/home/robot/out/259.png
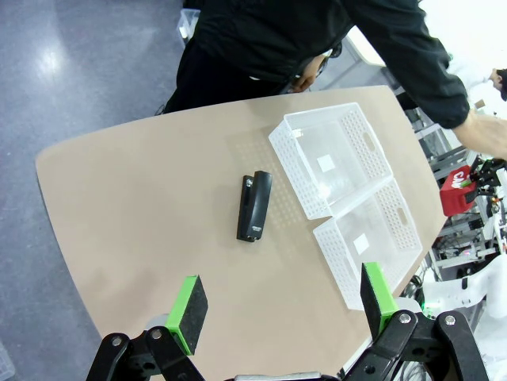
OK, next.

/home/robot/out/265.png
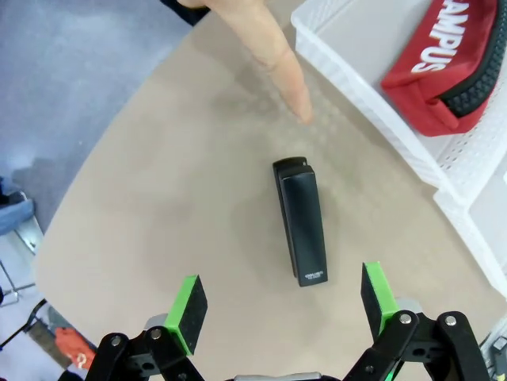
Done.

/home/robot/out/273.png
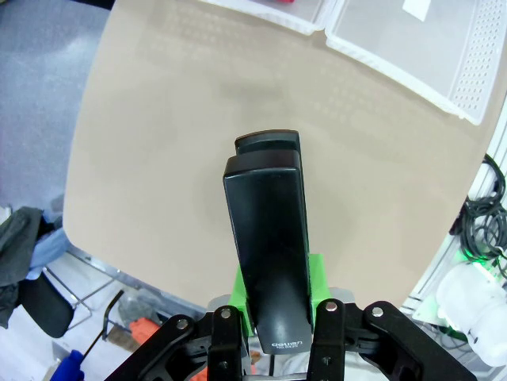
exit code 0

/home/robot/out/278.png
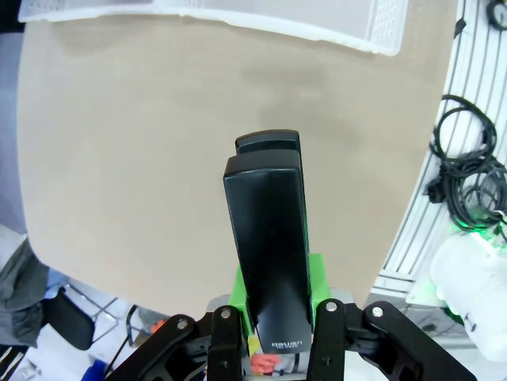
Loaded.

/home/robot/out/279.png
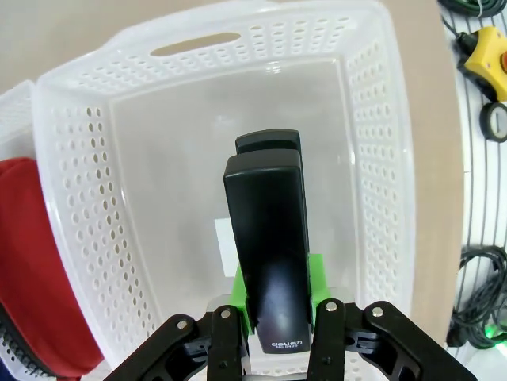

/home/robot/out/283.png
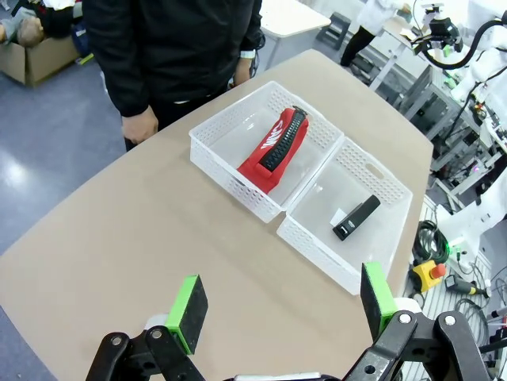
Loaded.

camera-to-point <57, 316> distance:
31.9 cm.
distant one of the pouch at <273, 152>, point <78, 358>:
The pouch at <273, 152>.
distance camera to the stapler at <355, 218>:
54.2 cm.
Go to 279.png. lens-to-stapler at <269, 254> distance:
10.7 cm.
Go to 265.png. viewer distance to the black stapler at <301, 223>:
23.1 cm.
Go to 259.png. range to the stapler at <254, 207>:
46.1 cm.
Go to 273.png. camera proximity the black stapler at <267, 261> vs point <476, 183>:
The black stapler at <267, 261>.
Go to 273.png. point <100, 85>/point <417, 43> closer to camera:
Point <417, 43>.
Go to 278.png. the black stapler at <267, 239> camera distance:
10.4 cm.
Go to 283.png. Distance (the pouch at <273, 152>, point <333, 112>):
39.8 cm.
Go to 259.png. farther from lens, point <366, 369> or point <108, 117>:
Point <108, 117>.
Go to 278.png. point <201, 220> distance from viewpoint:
35.9 cm.
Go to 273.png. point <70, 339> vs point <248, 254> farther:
Point <70, 339>.
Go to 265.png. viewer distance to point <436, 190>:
27.7 cm.
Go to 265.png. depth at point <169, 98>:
26.2 cm.
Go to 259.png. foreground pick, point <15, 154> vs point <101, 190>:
Point <101, 190>.
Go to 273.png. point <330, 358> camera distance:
7.5 cm.
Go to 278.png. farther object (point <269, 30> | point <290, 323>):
Point <269, 30>.
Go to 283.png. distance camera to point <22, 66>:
135.4 cm.
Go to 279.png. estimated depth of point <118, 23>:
19.4 cm.
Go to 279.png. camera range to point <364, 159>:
18.7 cm.
